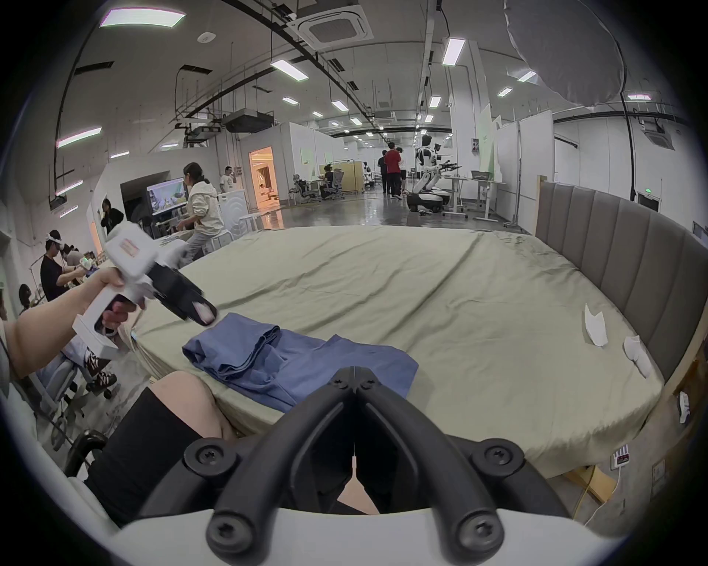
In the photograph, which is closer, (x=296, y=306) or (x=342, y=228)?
(x=296, y=306)

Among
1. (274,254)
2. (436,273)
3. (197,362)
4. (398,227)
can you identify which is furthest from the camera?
(398,227)

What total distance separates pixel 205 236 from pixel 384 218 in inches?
114.99

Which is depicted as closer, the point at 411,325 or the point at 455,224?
the point at 411,325

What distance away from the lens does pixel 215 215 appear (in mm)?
1649

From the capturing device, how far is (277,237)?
1.189 metres

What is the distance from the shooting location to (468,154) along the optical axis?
4.524m

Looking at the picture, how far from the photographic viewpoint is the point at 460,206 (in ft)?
12.478

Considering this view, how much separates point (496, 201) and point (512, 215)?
0.779 metres

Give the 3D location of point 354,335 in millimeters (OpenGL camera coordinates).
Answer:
(1, -104, -416)

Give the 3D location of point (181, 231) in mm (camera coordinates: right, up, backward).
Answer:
(-1695, 510, -1560)

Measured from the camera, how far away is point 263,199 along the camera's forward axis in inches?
289.12

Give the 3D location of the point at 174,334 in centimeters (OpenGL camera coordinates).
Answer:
(-49.9, -14.1, -43.2)

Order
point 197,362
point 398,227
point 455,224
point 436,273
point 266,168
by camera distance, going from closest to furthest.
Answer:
point 197,362 → point 436,273 → point 398,227 → point 455,224 → point 266,168

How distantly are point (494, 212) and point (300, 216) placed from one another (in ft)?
14.241

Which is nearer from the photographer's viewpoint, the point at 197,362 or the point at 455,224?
the point at 197,362

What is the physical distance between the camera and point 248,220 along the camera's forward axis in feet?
8.723

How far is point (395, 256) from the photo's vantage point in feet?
2.503

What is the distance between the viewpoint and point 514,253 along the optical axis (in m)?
0.724

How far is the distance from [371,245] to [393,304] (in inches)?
18.05

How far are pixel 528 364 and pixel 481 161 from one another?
4539 millimetres

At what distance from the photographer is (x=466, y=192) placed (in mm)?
4848

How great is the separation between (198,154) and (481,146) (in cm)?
864.8
